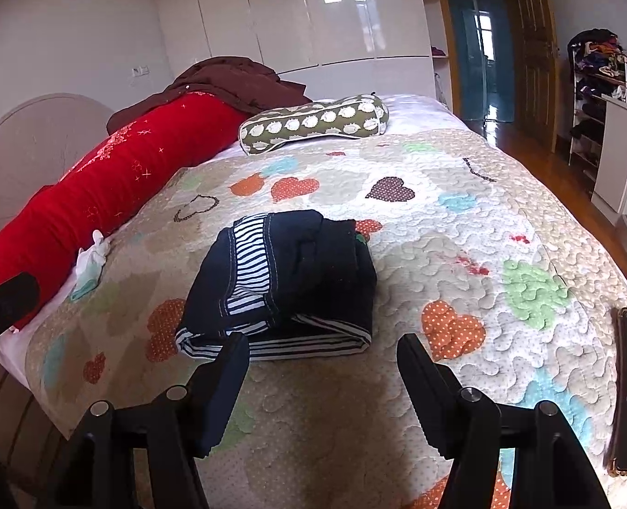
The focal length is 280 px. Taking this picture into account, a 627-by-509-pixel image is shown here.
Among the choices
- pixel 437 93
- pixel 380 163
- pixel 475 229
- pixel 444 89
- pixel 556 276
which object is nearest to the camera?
pixel 556 276

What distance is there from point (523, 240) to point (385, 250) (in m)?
0.169

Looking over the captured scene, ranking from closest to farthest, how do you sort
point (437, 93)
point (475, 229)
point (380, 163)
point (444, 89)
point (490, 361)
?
point (490, 361) → point (475, 229) → point (380, 163) → point (437, 93) → point (444, 89)

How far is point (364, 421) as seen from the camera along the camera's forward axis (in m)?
0.169

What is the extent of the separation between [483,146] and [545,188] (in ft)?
0.699

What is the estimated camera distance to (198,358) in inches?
9.41

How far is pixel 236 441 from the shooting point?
17.3 centimetres

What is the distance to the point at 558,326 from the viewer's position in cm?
17.4

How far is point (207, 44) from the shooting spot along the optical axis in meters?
1.767

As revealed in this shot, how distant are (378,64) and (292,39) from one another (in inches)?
26.58

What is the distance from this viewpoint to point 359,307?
225 mm

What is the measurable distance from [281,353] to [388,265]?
0.140 metres

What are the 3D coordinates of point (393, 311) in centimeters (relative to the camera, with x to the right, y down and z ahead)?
(7.0, 5.0, 23.8)

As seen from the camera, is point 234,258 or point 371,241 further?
point 371,241

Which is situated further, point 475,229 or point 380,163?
point 380,163

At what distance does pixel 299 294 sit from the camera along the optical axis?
214mm

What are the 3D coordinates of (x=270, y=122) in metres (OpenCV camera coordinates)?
(-0.119, -0.365, 0.717)

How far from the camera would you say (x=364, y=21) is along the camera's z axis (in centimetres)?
153.1

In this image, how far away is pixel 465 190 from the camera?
367 mm

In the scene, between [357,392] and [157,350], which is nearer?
[357,392]

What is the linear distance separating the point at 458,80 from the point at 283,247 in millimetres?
2944

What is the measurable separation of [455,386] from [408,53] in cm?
229.4

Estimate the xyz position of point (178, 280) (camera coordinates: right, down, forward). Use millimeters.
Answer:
(-180, 34, 349)
